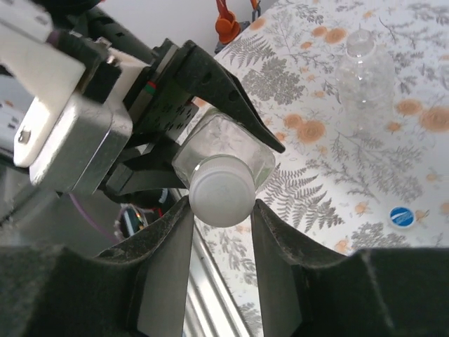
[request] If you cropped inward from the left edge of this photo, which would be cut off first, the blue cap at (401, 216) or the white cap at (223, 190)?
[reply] The white cap
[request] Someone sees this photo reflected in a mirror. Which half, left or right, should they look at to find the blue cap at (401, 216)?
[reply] Left
